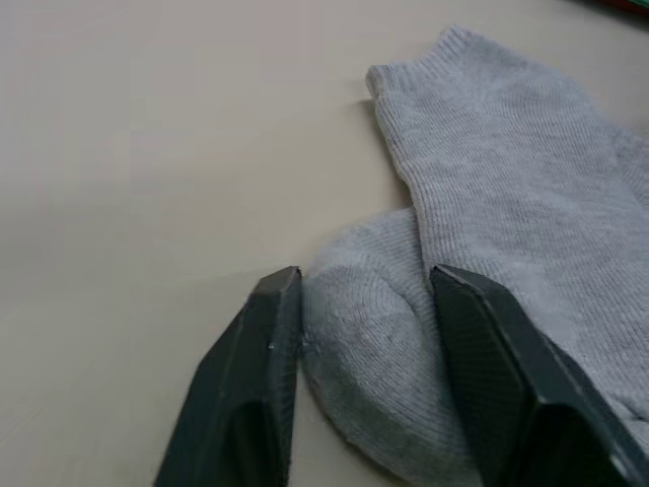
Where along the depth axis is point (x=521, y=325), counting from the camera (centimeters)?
about 6.7 cm
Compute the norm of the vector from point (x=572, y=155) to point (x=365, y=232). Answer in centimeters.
about 8.7 cm
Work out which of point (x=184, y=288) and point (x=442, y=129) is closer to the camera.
point (x=184, y=288)
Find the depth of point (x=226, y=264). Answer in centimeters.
about 10.6 cm
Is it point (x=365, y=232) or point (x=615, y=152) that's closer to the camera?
point (x=365, y=232)
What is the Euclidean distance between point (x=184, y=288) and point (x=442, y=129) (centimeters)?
about 9.3 cm
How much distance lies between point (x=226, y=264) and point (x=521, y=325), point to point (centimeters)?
about 7.2 cm
